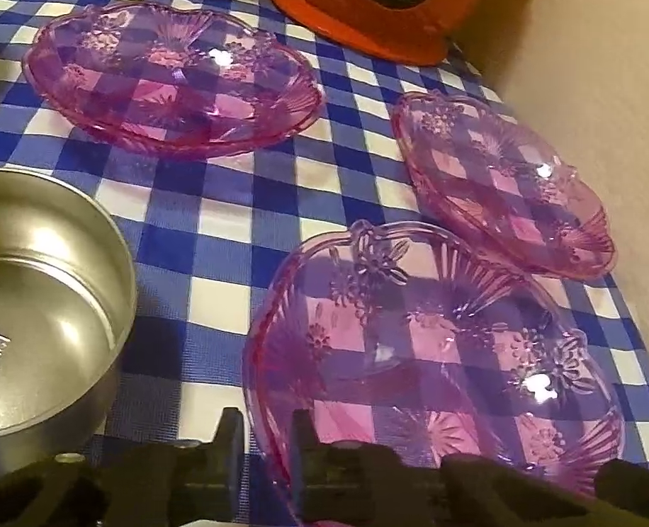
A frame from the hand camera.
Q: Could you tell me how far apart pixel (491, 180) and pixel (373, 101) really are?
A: 11.4 centimetres.
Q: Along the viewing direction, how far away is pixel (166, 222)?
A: 25.4 centimetres.
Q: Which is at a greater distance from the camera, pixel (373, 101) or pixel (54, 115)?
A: Pixel (373, 101).
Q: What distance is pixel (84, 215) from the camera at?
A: 18.4 centimetres.
